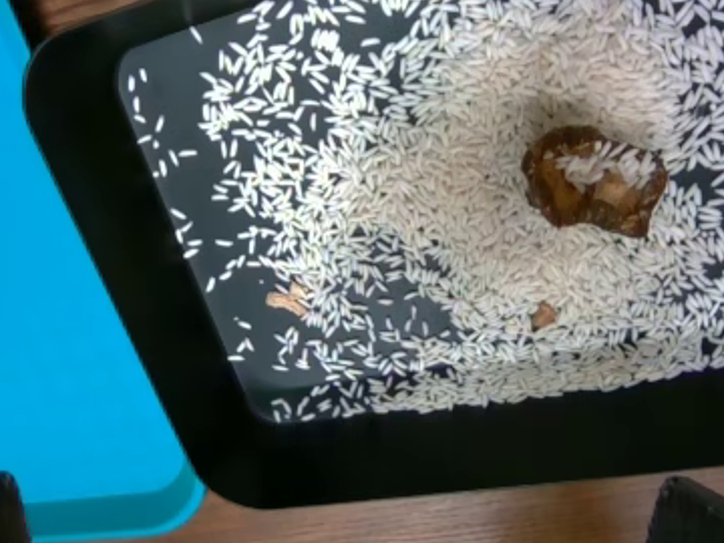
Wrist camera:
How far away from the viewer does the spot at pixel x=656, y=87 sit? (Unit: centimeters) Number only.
20.5
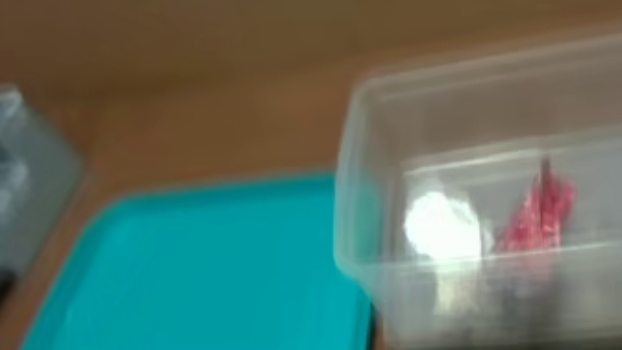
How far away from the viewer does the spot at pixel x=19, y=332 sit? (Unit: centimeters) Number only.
57.8
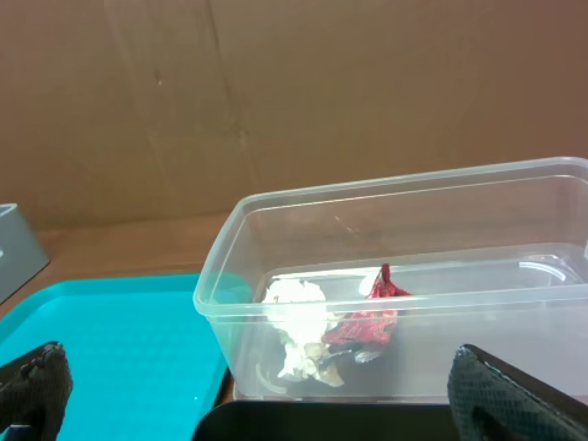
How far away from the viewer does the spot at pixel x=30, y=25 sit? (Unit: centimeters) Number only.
55.2
